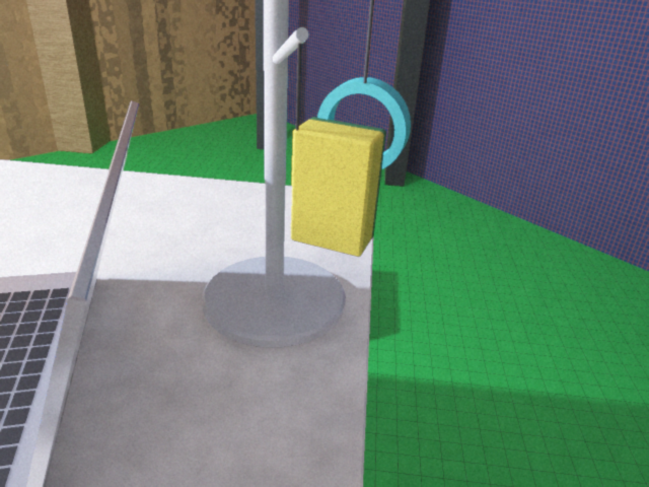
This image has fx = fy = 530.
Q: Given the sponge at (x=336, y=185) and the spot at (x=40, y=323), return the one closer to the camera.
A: sponge at (x=336, y=185)
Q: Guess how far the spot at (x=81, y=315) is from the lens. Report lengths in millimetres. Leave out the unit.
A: 251
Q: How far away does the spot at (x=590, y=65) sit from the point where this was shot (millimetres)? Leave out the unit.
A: 2070
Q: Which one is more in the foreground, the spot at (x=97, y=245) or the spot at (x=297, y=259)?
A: spot at (x=97, y=245)
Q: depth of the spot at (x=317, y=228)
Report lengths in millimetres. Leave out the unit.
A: 377
